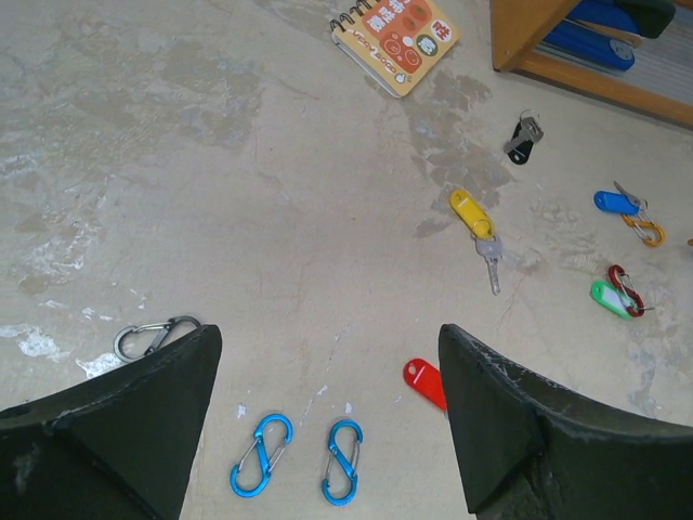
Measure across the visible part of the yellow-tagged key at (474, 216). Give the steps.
True size: about 5.0 cm
Edges: (454, 192), (492, 237)
Size in the image = sqrt((492 - 454)^2 + (237 - 192)^2) = 59 px
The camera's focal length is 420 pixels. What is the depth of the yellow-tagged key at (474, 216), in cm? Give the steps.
Distance = focal length * true size / size in the image = 420 * 5.0 / 59 = 35.6 cm
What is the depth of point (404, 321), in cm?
31.6
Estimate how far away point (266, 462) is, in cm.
26.2
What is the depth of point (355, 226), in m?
0.321
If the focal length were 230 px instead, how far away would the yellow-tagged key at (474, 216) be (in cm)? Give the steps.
Distance = focal length * true size / size in the image = 230 * 5.0 / 59 = 19.5 cm
